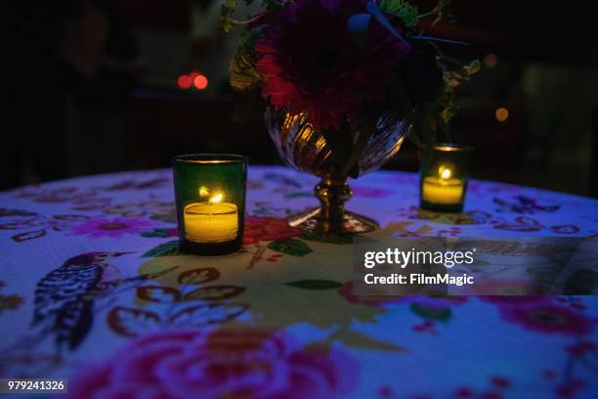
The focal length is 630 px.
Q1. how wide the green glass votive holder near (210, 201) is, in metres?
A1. Probably around 0.057 m.

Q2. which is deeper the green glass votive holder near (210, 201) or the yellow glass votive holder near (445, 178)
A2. The yellow glass votive holder is further away.

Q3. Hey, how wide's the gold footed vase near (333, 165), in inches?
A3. I'd say 6.0 in.

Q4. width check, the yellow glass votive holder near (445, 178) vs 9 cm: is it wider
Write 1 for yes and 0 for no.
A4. 0

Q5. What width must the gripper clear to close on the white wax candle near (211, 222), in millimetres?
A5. That'd be about 44 mm.

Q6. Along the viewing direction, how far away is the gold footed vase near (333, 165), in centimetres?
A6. I'd say 59.9 cm.

